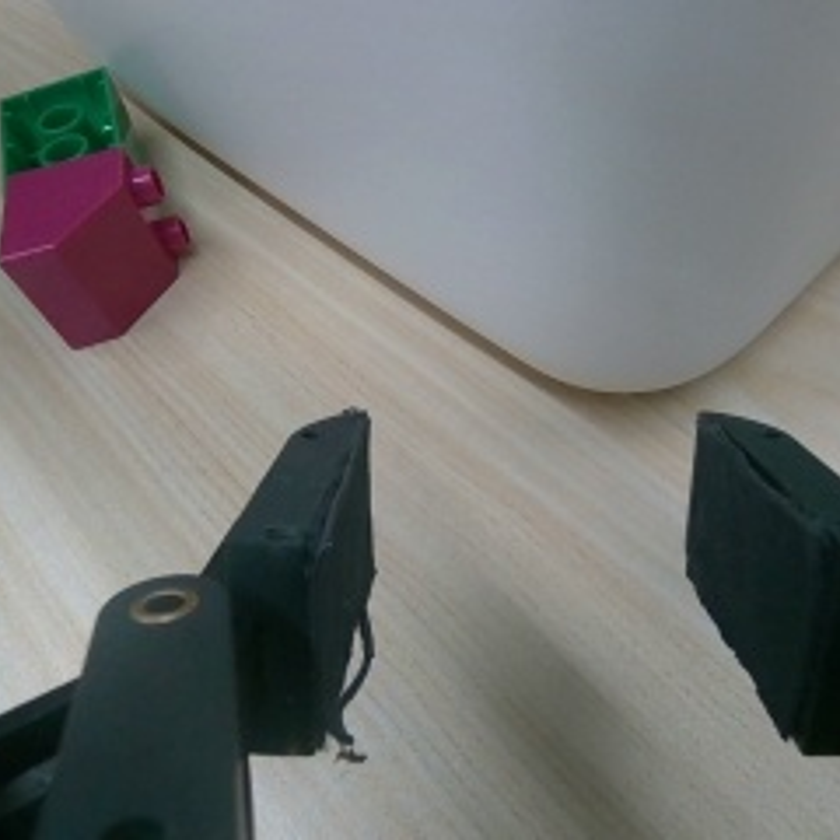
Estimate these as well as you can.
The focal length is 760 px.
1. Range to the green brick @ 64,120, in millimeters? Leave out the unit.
215
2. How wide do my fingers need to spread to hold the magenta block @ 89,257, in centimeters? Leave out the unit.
4.0
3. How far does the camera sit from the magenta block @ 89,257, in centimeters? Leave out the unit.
17.6
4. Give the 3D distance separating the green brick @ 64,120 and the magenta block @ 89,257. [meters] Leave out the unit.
0.067
